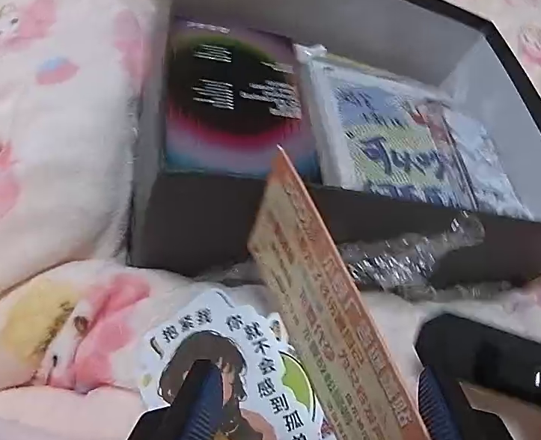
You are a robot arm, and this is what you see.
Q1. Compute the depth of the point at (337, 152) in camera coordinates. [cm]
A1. 29.2 cm

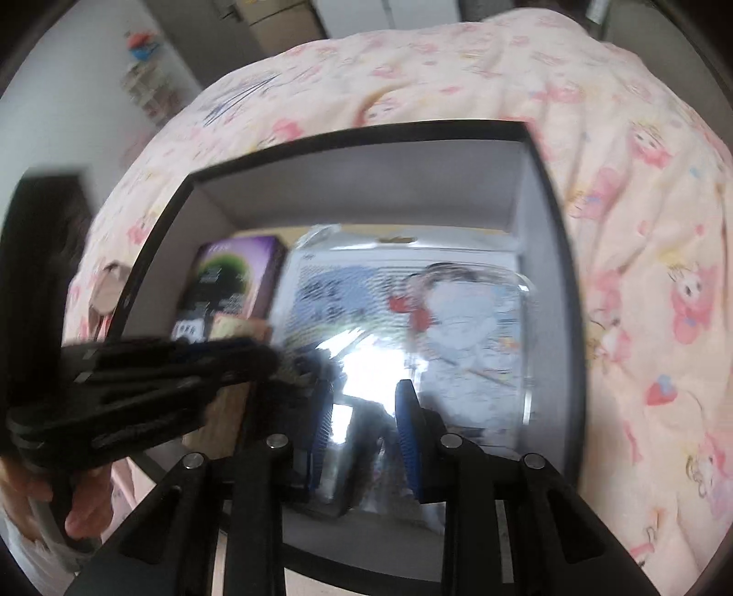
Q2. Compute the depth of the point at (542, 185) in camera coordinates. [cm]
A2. 11.7 cm

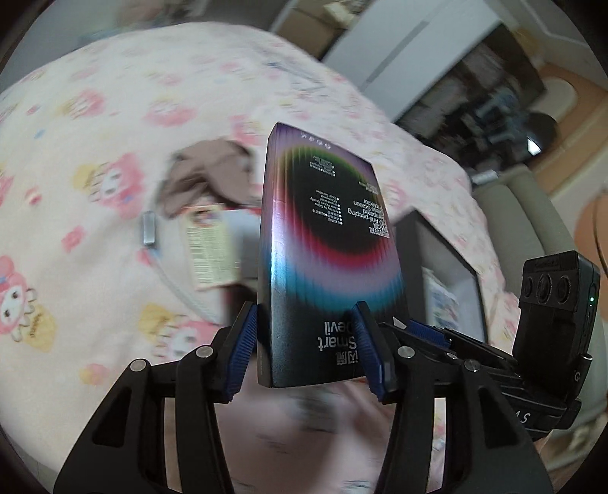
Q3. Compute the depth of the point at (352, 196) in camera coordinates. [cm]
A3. 16.3 cm

